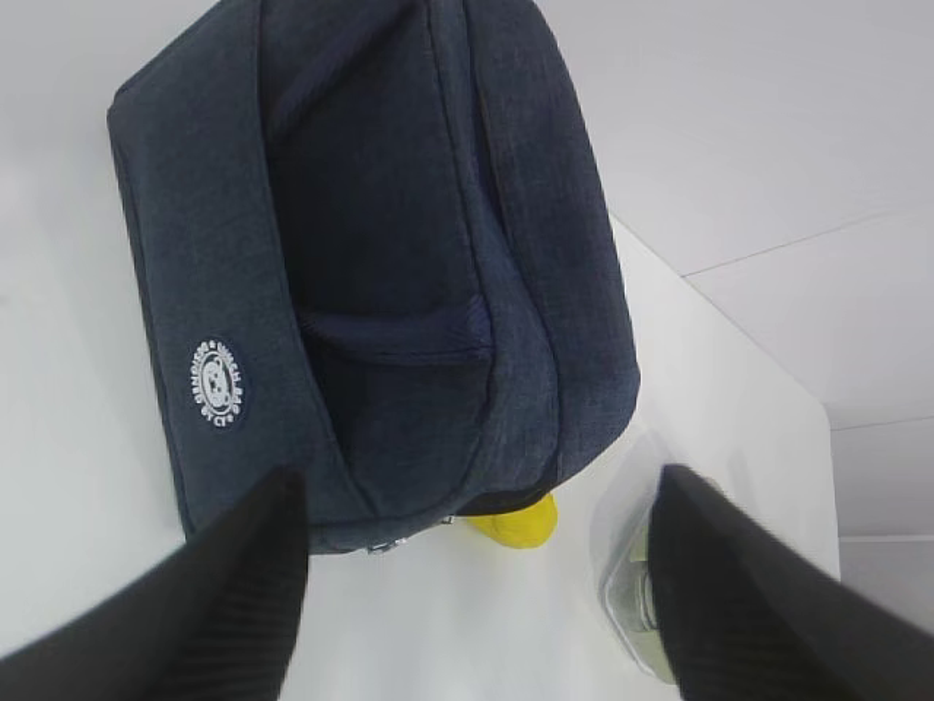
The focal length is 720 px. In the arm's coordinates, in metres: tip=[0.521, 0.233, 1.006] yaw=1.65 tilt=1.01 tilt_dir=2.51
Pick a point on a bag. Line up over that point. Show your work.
Bag: at (381, 263)
Where the gripper would land: (20, 546)
Gap right in the image ≈ 0.043 m
Gap up in the image ≈ 0.086 m
Image right, in the arm's axes = (cos(yaw), sin(yaw)) = (cos(1.65), sin(1.65)) = (-0.079, 0.997)
Image up, in the arm's axes = (-sin(yaw), cos(yaw)) = (-0.997, -0.079)
Move = gap right * image right + gap up * image up = 0.043 * (-0.079, 0.997) + 0.086 * (-0.997, -0.079) = (-0.089, 0.036) m
New position = tip + move = (0.521, 0.233) + (-0.089, 0.036) = (0.432, 0.269) m
Distance to move = sqrt((-0.089)^2 + 0.036^2) = 0.096 m
Lined up before moving (within 0.02 m)? 0.096 >= 0.02, so no
